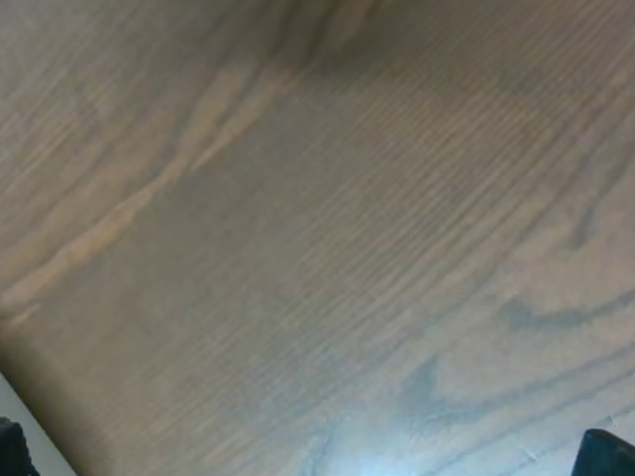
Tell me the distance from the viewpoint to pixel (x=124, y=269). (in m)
0.366 m.
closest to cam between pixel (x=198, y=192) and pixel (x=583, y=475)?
Pixel (x=583, y=475).
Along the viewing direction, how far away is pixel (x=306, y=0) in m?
0.357 m.
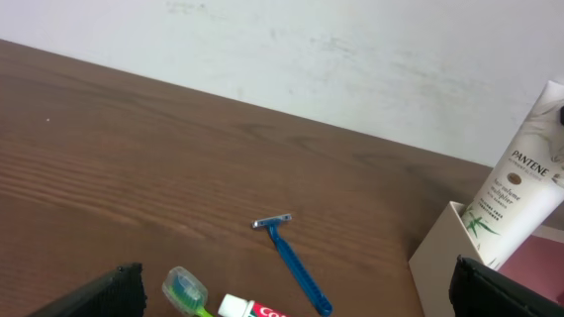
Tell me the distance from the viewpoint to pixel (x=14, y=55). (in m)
0.533 m.
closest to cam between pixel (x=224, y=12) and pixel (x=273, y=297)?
Pixel (x=273, y=297).
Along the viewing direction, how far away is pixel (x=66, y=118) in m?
0.427 m.
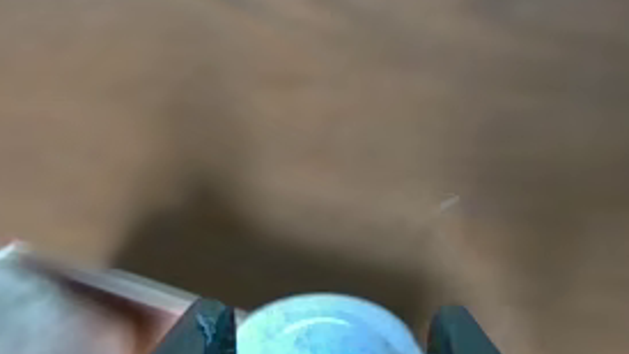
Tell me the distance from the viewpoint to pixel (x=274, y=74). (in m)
0.468 m.
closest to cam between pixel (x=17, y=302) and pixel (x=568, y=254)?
Pixel (x=17, y=302).
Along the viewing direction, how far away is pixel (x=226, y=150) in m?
0.457 m.
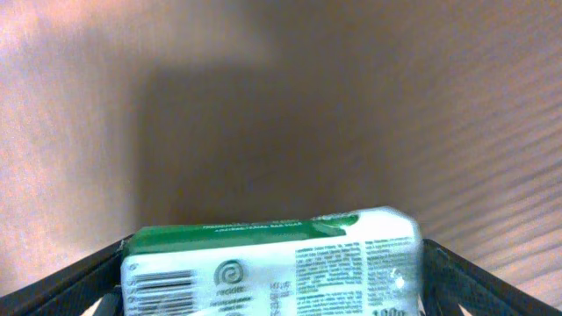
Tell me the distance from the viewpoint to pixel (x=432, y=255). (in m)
0.084 m.
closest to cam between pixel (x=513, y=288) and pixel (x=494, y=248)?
Pixel (x=513, y=288).
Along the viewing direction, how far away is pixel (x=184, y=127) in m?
0.108 m.
